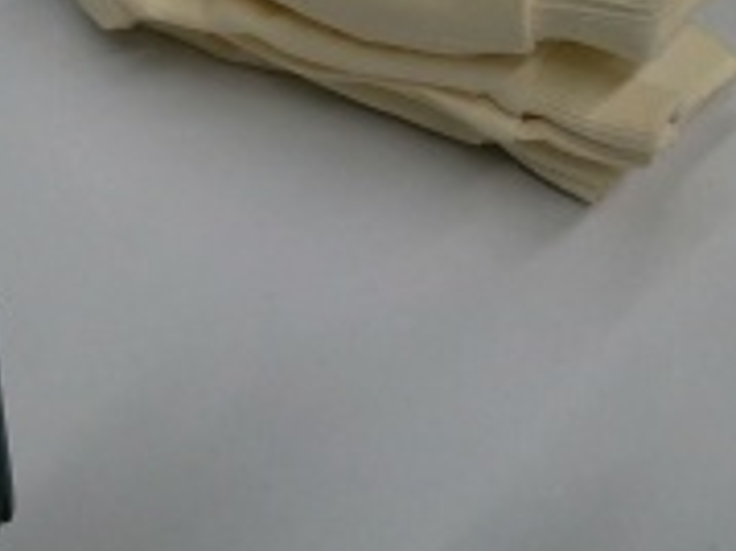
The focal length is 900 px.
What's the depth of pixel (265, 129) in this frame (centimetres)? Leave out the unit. 25.4
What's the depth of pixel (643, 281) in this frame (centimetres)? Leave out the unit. 22.8
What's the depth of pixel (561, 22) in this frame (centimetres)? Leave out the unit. 19.9
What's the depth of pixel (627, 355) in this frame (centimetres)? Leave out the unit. 21.2
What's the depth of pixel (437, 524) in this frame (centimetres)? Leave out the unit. 18.0
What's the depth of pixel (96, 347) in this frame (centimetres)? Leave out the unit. 20.3
